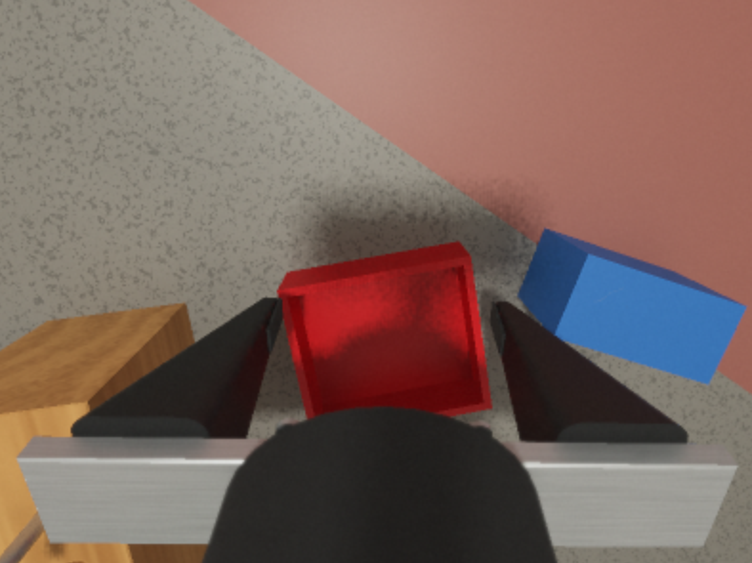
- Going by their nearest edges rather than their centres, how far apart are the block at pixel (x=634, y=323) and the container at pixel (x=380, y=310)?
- 2.1 centimeters
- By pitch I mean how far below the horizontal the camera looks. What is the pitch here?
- 73°
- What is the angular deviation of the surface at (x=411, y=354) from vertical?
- 90°
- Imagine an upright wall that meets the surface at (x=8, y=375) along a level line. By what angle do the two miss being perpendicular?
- 90°
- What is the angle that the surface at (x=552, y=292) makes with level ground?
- 90°
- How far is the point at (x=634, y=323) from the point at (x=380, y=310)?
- 9.4 centimeters
